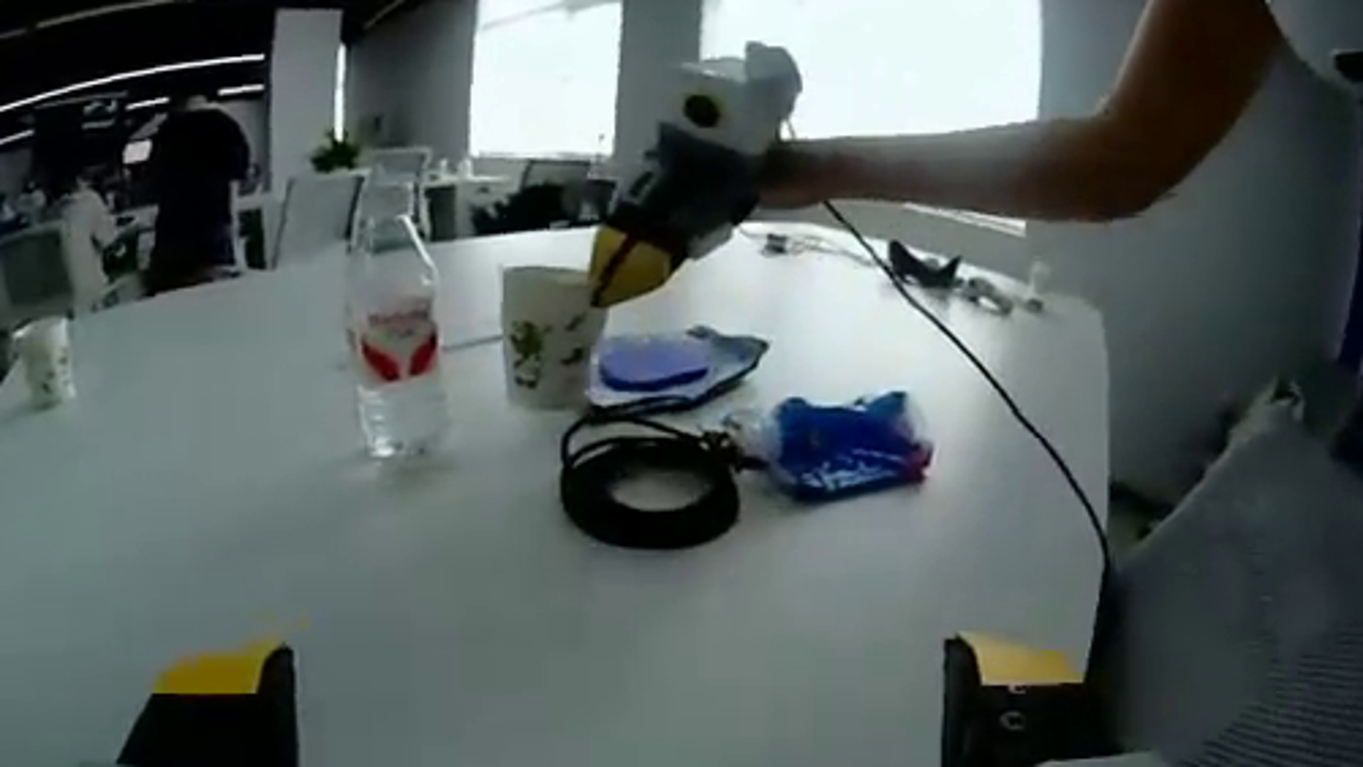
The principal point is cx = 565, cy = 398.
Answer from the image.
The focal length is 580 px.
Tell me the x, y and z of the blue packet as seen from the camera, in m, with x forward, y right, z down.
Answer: [0.386, 0.170, 0.027]
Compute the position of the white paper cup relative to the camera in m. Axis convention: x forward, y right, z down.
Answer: [0.331, -0.032, -0.039]
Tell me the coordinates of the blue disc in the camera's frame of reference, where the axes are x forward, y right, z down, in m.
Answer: [0.510, 0.053, -0.039]
